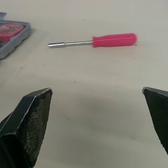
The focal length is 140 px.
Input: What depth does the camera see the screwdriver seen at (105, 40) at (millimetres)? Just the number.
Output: 255
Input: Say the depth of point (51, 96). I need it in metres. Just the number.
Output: 0.101
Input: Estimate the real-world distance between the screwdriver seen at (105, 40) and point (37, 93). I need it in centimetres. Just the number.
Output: 20.8
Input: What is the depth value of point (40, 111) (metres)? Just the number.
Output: 0.077
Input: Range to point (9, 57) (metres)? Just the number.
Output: 0.256
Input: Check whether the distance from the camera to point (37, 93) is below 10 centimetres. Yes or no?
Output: Yes
